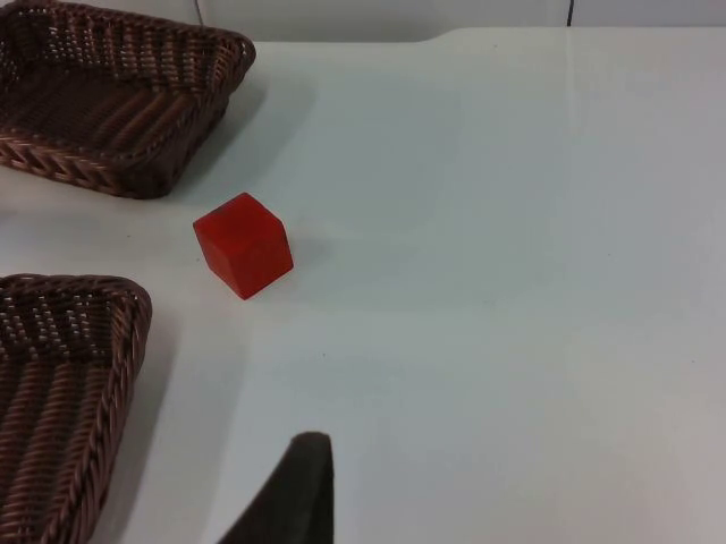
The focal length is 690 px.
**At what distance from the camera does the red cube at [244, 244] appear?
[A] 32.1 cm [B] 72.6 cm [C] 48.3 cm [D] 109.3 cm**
[C]

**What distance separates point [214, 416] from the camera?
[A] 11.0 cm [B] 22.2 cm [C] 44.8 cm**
[C]

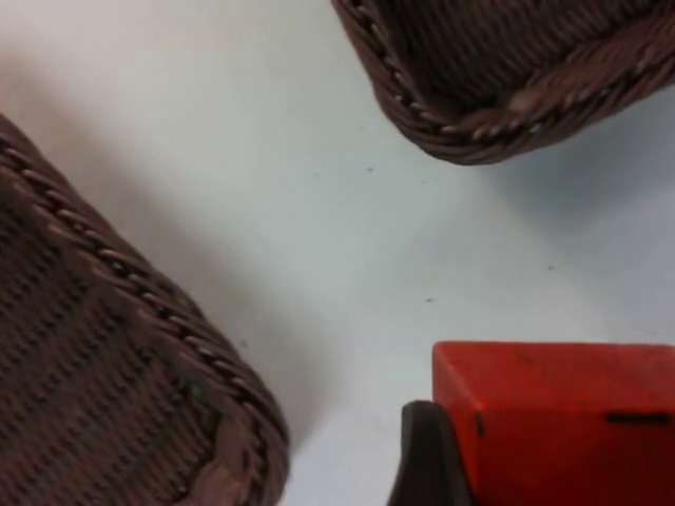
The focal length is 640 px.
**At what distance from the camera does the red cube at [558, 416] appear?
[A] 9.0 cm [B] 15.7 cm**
[A]

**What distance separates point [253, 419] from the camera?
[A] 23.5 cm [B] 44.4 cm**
[A]

